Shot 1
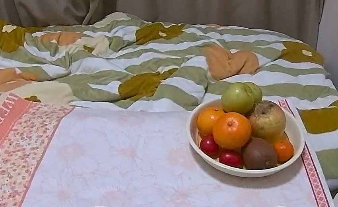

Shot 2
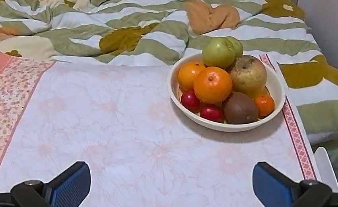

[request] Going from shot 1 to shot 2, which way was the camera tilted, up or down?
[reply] Down.
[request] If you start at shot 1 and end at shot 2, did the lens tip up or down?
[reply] Down.
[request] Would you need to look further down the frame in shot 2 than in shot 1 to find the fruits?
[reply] No.
